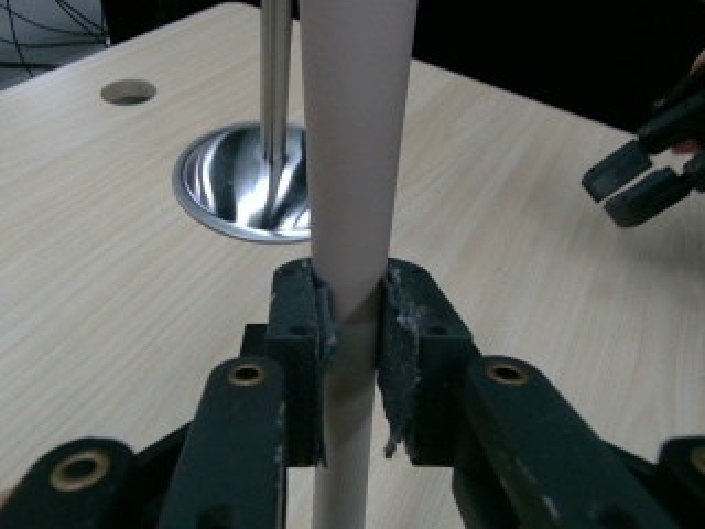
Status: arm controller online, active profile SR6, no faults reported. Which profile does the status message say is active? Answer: The active profile is SR6.
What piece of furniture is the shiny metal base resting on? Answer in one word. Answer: Table
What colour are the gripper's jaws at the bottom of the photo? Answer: The gripper's jaws are black.
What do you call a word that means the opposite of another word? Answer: A word that means the opposite of another is called an antonym.
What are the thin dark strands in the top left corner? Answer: Cables or wires
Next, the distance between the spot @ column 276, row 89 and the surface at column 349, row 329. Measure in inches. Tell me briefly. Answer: Best guess: 10.1 inches.
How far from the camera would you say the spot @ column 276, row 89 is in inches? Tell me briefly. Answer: Its depth is about 12.4 inches.
